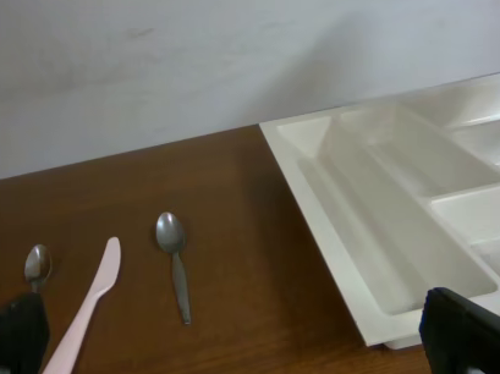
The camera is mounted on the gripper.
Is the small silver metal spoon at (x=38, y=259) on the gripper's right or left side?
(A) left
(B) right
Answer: A
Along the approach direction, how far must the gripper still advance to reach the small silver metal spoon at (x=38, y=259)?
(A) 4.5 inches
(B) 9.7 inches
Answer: B
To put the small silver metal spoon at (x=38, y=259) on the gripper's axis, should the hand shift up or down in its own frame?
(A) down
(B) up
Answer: A
